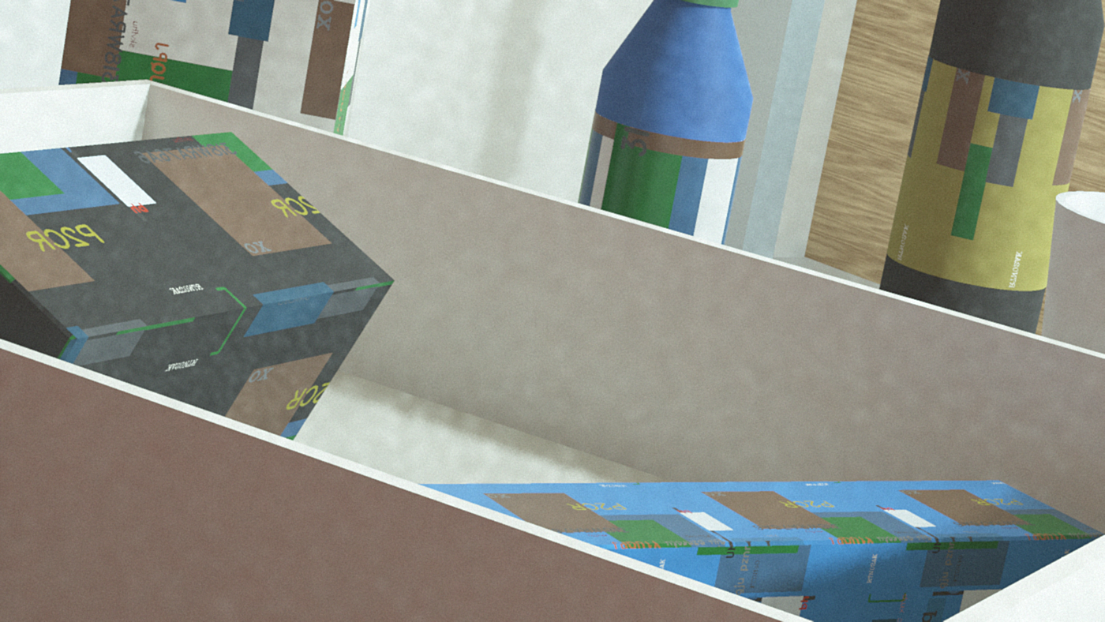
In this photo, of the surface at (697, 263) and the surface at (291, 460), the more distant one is the surface at (697, 263).
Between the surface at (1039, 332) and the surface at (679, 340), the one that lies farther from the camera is the surface at (1039, 332).
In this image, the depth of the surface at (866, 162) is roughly 4.799 metres.
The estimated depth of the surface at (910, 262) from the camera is 1.060 metres.
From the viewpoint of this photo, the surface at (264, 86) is 0.982 metres away.
